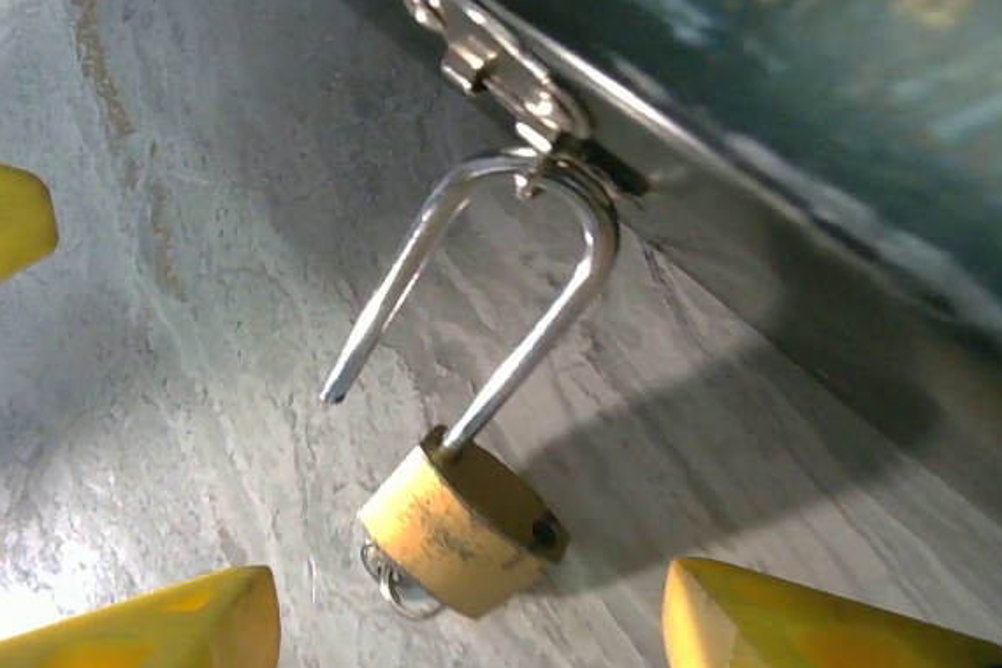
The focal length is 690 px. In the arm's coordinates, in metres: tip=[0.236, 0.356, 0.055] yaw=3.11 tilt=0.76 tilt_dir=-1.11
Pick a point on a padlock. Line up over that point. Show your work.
Padlock: at (459, 530)
Spot straight below the gripper: (521, 577)
Gap right in the image ≈ -0.009 m
Gap up in the image ≈ 0.008 m
Image right, in the arm's axes = (cos(yaw), sin(yaw)) = (cos(3.11), sin(3.11)) = (-1.000, 0.032)
Image up, in the arm's axes = (-sin(yaw), cos(yaw)) = (-0.032, -1.000)
Move = gap right * image right + gap up * image up = -0.009 * (-1.000, 0.032) + 0.008 * (-0.032, -1.000) = (0.009, -0.008) m
Target = tip + move = (0.236, 0.356) + (0.009, -0.008) = (0.245, 0.348) m
Length of the move = sqrt(0.009^2 + (-0.008)^2) = 0.012 m
Lined up already (within 0.02 m)? 0.012 < 0.02, so yes
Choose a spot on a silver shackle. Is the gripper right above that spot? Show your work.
Silver shackle: at (561, 176)
Spot straight below the gripper: (521, 577)
Gap right in the image ≈ 0.022 m
Gap up in the image ≈ 0.047 m
Image right, in the arm's axes = (cos(yaw), sin(yaw)) = (cos(3.11), sin(3.11)) = (-1.000, 0.032)
Image up, in the arm's axes = (-sin(yaw), cos(yaw)) = (-0.032, -1.000)
Move = gap right * image right + gap up * image up = 0.022 * (-1.000, 0.032) + 0.047 * (-0.032, -1.000) = (-0.024, -0.046) m
Target = tip + move = (0.236, 0.356) + (-0.024, -0.046) = (0.212, 0.310) m
Length of the move = sqrt((-0.024)^2 + (-0.046)^2) = 0.052 m
Lined up (within 0.02 m)? 0.052 >= 0.02, so no
